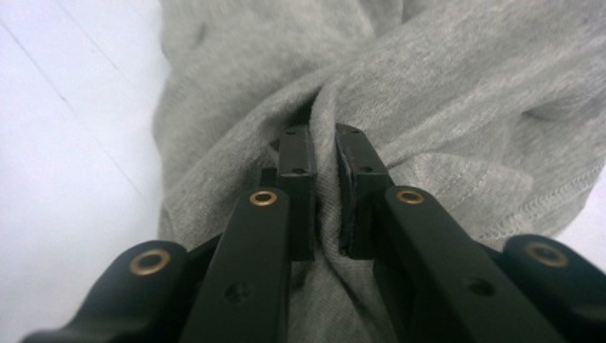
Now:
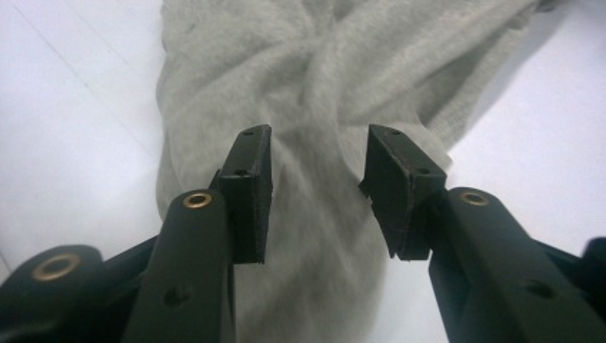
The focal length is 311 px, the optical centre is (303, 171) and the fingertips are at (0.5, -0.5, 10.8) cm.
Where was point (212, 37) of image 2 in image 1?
[232, 55]
